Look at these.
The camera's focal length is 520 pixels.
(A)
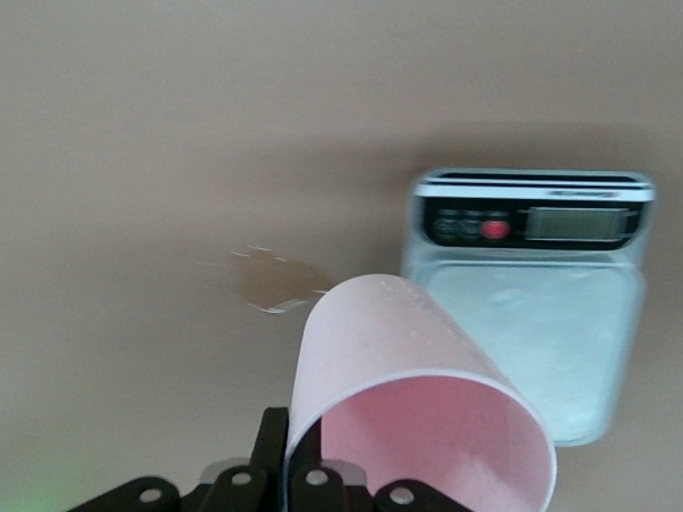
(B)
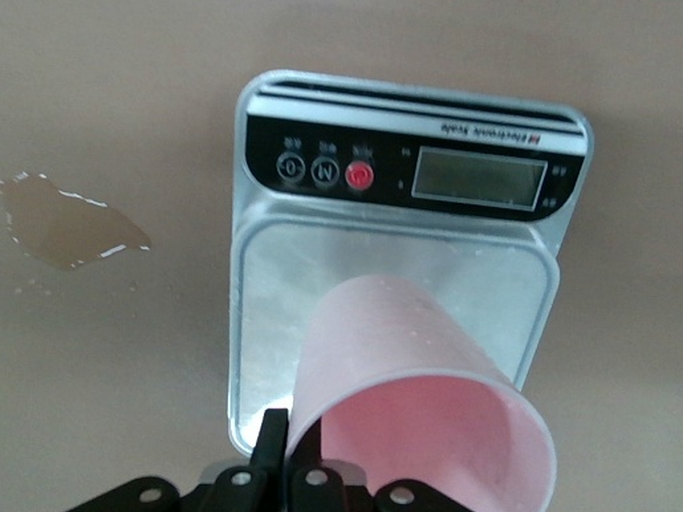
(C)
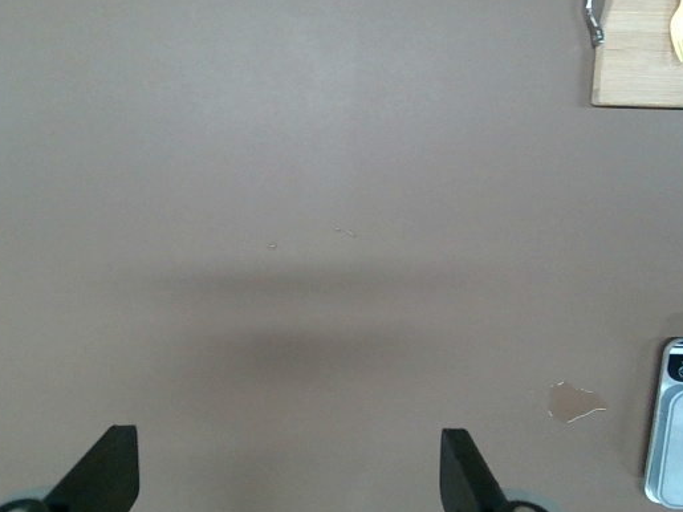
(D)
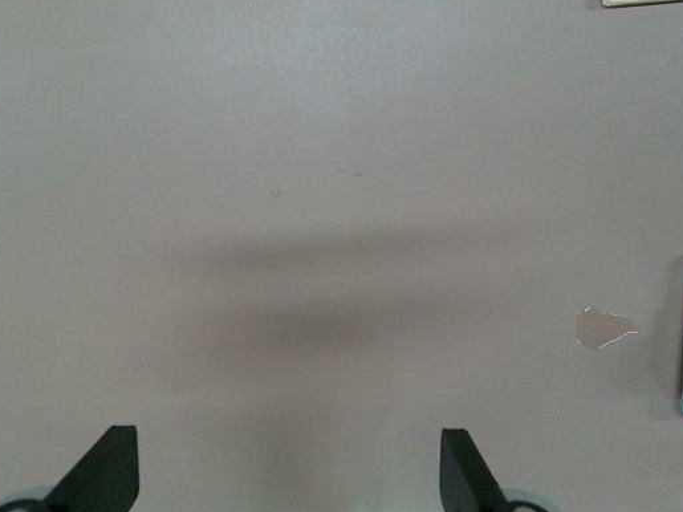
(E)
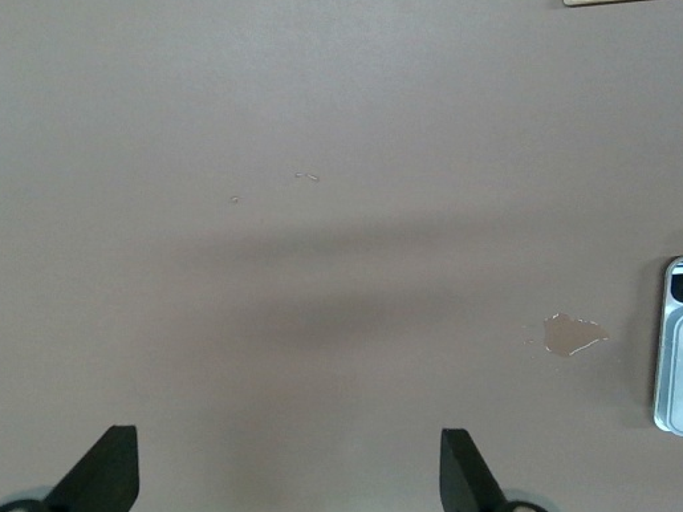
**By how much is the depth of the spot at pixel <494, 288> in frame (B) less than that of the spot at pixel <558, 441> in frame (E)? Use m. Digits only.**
0.380

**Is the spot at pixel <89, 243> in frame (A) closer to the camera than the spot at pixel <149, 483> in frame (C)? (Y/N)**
Y.

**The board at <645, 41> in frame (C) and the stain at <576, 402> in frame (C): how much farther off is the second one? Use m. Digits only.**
0.082

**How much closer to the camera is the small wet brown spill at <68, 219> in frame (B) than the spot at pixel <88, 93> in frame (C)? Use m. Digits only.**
0.273

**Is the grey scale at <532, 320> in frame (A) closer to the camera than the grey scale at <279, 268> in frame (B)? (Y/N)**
N.

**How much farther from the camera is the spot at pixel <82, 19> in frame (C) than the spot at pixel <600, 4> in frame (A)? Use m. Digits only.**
0.217

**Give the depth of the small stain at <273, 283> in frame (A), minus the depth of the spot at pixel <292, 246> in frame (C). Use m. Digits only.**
-0.199

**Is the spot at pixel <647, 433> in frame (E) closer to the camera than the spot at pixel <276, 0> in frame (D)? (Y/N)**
N.

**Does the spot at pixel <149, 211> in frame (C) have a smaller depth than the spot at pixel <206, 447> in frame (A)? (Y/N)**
N.

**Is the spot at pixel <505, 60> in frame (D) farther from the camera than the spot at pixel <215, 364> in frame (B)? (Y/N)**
Y.

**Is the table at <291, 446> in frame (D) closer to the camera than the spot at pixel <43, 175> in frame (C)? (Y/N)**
N.

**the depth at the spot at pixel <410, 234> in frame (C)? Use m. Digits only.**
0.568

